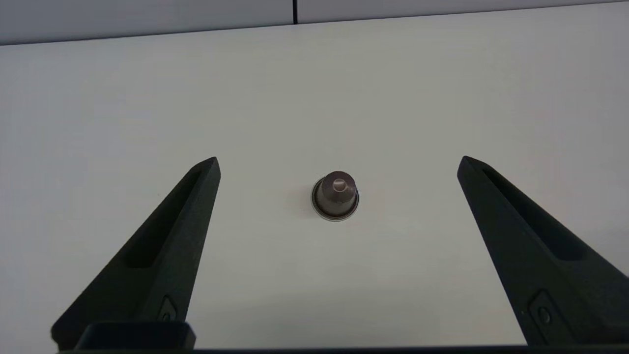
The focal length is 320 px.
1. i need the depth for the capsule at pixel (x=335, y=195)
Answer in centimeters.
About 22.1 centimeters.
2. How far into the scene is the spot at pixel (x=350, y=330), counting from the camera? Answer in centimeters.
Depth: 21.8 centimeters.
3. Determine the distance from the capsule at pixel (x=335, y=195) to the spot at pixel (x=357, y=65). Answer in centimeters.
About 14.3 centimeters apart.
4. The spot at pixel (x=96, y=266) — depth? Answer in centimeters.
Maybe 22.4 centimeters.
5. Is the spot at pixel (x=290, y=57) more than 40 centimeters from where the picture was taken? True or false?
false
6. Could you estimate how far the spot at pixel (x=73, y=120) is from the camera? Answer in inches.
Roughly 10.4 inches.
